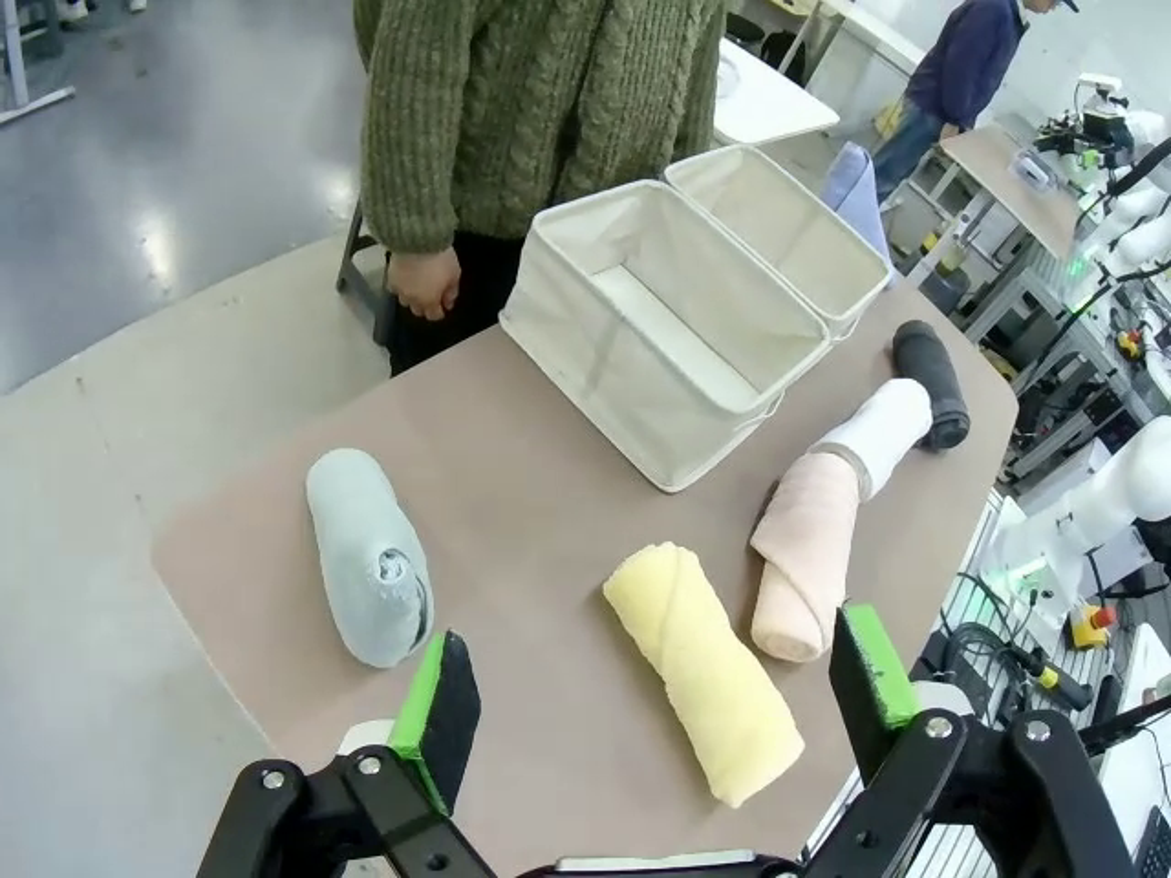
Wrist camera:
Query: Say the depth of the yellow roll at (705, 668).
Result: 49.8cm
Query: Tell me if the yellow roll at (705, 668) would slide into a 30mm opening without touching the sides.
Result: no
